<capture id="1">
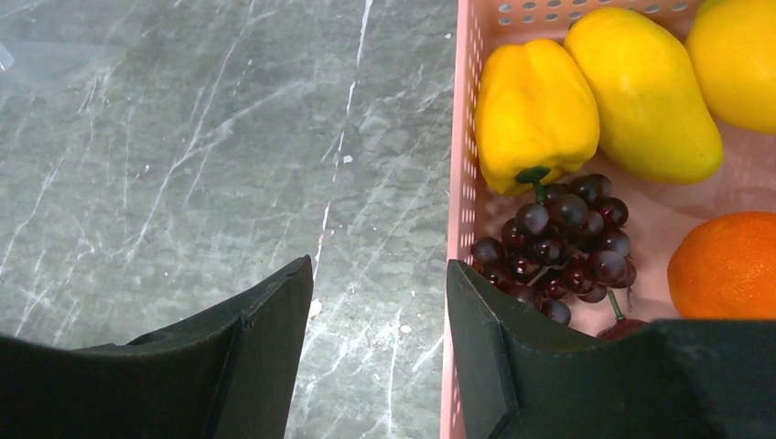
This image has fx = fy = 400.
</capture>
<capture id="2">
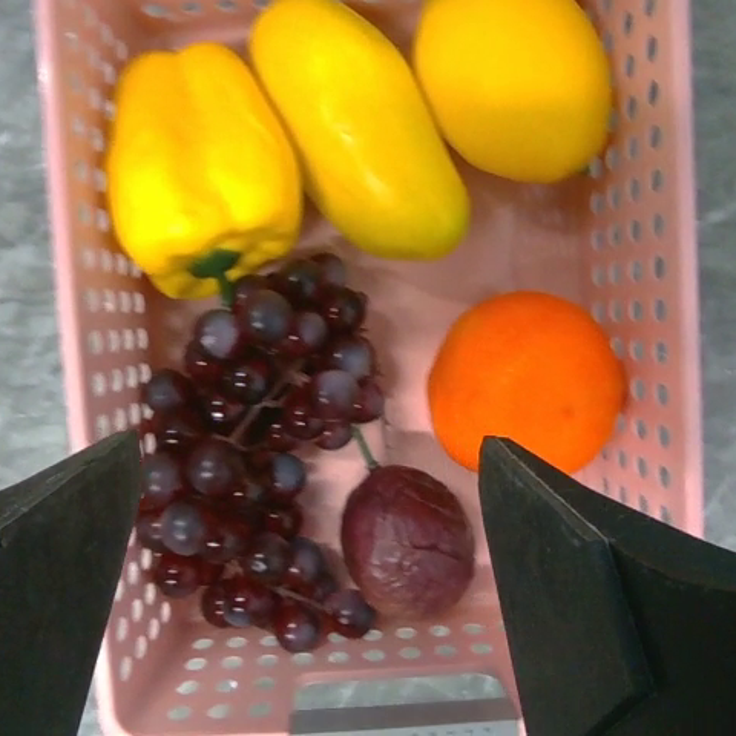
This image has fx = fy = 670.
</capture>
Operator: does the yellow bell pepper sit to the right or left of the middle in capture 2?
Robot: left
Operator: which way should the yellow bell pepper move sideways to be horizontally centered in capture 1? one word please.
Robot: left
